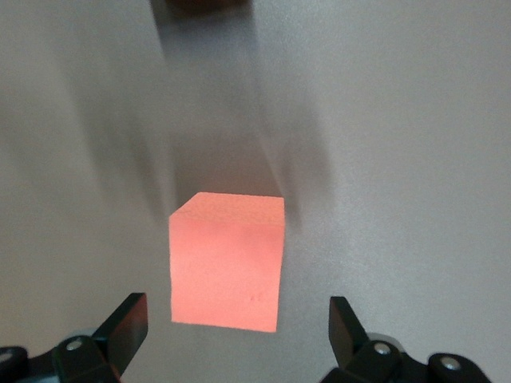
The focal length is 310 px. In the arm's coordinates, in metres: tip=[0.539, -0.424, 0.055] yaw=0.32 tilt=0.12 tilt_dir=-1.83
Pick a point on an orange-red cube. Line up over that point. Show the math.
Orange-red cube: at (227, 262)
Going straight down, the gripper lands at: (239, 308)
Gap right in the image: about -0.005 m
Gap up in the image: about 0.026 m
Image right, in the arm's axes = (cos(yaw), sin(yaw)) = (cos(0.32), sin(0.32)) = (0.949, 0.315)
Image up, in the arm's axes = (-sin(yaw), cos(yaw)) = (-0.315, 0.949)
Move = gap right * image right + gap up * image up = -0.005 * (0.949, 0.315) + 0.026 * (-0.315, 0.949) = (-0.013, 0.023) m
New position = tip + move = (0.539, -0.424) + (-0.013, 0.023) = (0.526, -0.401) m
Length of the move = sqrt((-0.013)^2 + 0.023^2) = 0.026 m
Already lined up (within 0.02 m)? 0.026 >= 0.02, so no
